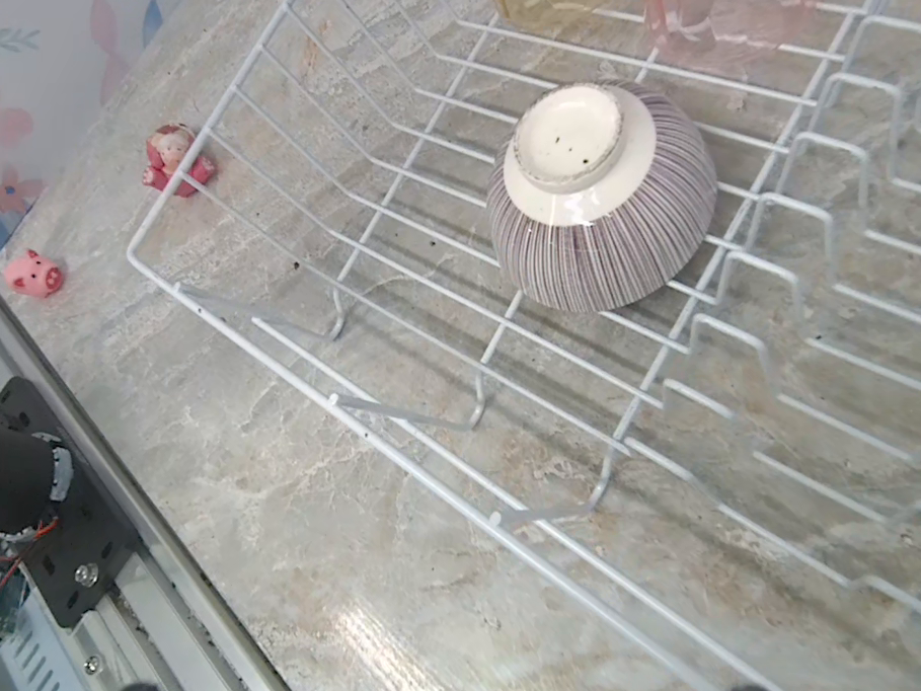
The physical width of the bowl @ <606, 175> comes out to 0.10 m.
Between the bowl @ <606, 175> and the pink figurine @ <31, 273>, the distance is 0.48 m.
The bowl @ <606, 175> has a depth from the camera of 0.29 m.
